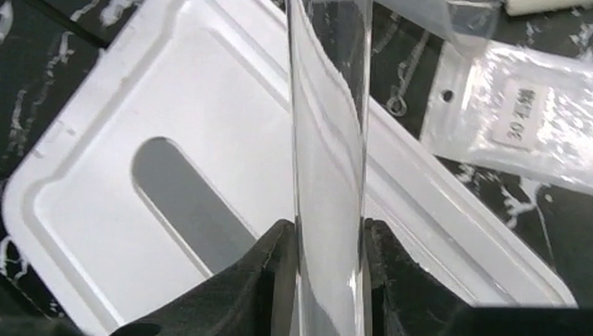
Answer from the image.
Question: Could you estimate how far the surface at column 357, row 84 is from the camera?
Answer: 12.1cm

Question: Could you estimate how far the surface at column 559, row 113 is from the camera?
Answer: 23.7cm

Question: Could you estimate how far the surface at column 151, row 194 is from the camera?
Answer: 31.2cm

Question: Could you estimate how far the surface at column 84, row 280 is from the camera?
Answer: 32.9cm

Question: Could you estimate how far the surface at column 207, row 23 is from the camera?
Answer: 30.4cm

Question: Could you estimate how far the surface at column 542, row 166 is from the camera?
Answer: 24.1cm

